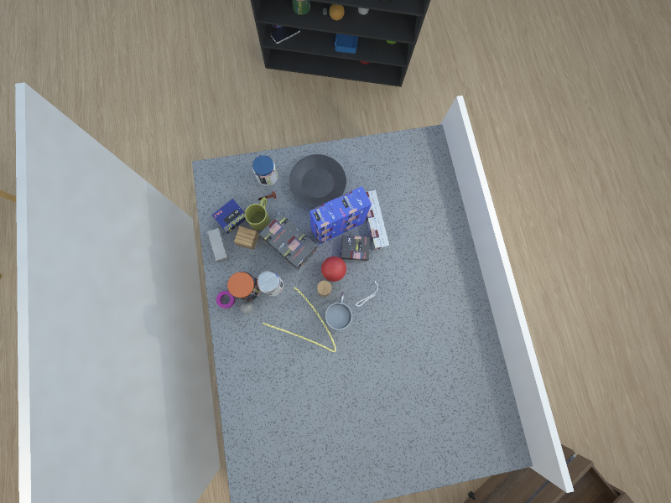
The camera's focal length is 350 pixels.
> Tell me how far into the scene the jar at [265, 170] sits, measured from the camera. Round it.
112 cm
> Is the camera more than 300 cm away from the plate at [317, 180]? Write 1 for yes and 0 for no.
0
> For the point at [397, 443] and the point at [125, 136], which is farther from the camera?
the point at [125, 136]
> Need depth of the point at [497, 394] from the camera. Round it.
110 cm
